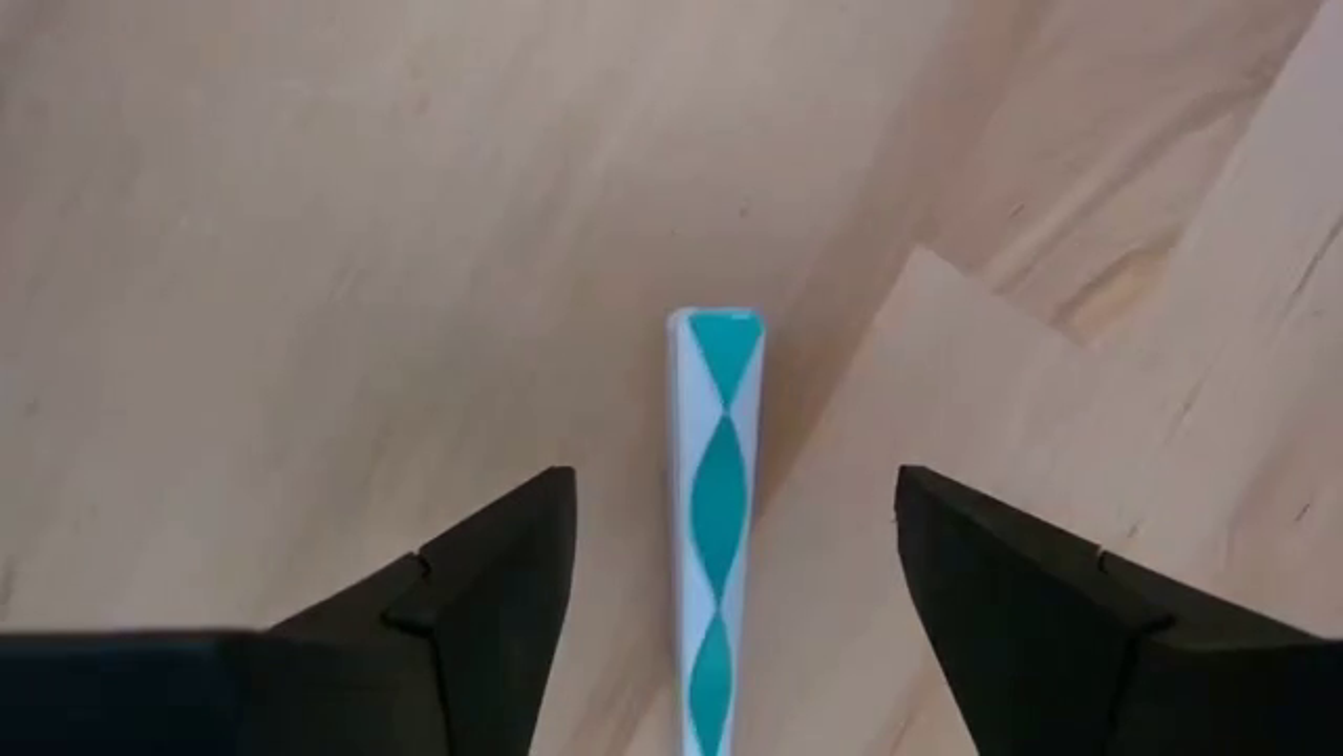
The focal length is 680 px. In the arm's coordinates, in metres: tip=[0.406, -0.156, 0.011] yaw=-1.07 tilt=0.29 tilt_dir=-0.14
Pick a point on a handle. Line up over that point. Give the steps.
Handle: at (716, 523)
Spot straight below the gripper: (732, 494)
Offset right in the image ≈ -0.003 m
Offset up in the image ≈ -0.005 m
Image right, in the arm's axes = (cos(yaw), sin(yaw)) = (cos(-1.07), sin(-1.07)) = (0.480, -0.877)
Image up, in the arm's axes = (-sin(yaw), cos(yaw)) = (0.877, 0.480)
Move = offset right × image right + offset up × image up = -0.003 × (0.480, -0.877) + (-0.005) × (0.877, 0.480) = (-0.006, 0.000) m
Target = tip + move = (0.406, -0.156) + (-0.006, 0.000) = (0.400, -0.156) m
Distance to move = √((-0.006)² + 0.000²) = 0.006 m
Already lined up (within 0.02 m)? 0.006 < 0.02, so yes
